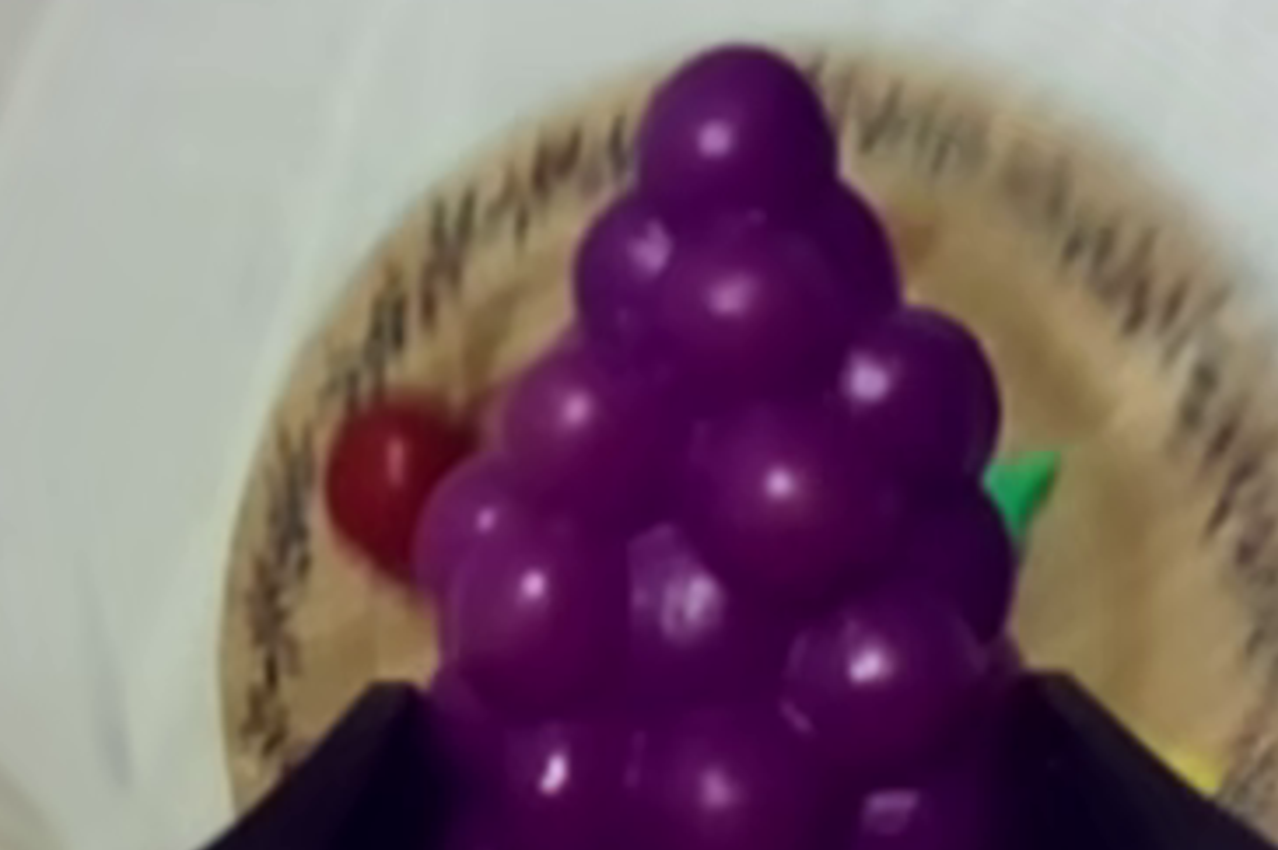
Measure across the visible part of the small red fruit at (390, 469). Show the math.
True span ≈ 4.6 cm
Edges: (355, 546), (424, 396)
Apparent span = √((424 − 355)² + (546 − 396)²) = 165 px
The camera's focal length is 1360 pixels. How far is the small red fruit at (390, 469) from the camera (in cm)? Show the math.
Depth = focal length × true span / apparent span = 1360 × 4.6 / 165 = 37.9 cm
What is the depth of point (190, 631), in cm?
43.9
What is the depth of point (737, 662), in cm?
11.6
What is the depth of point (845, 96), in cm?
38.5
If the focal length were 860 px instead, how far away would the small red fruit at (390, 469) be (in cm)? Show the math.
Depth = focal length × true span / apparent span = 860 × 4.6 / 165 = 24.0 cm
